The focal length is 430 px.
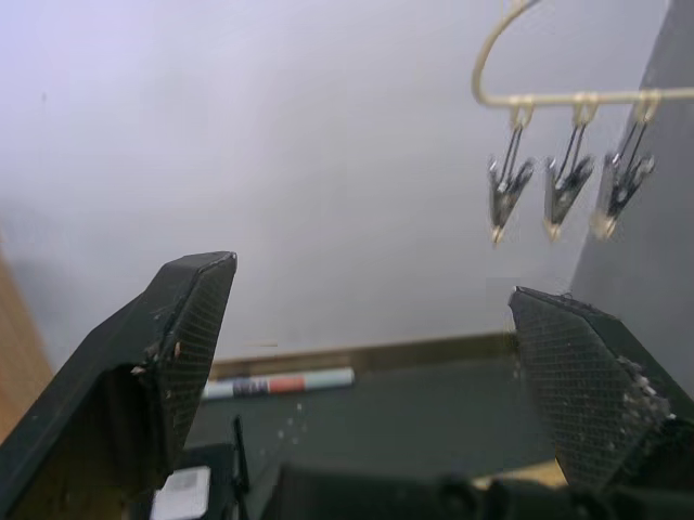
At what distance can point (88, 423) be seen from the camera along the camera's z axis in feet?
0.200

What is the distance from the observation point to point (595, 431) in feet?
0.233

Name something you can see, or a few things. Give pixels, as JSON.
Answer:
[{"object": "clips", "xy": [564, 189]}]

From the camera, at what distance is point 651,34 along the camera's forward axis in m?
0.723

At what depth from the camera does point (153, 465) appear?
0.228 feet

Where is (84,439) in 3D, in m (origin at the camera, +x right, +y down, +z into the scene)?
(-0.038, 0.026, 0.061)

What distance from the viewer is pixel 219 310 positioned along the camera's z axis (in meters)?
0.090

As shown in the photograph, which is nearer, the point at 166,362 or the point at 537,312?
the point at 166,362

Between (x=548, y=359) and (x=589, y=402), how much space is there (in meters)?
0.018

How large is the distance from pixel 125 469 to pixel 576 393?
0.256ft

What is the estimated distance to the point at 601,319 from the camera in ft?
0.262

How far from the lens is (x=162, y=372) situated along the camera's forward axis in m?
0.063

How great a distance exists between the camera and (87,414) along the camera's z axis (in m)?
0.061

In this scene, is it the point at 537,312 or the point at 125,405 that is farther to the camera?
the point at 537,312

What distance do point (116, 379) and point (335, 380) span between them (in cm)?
99.2

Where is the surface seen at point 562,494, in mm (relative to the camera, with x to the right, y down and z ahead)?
(28, 31, 55)
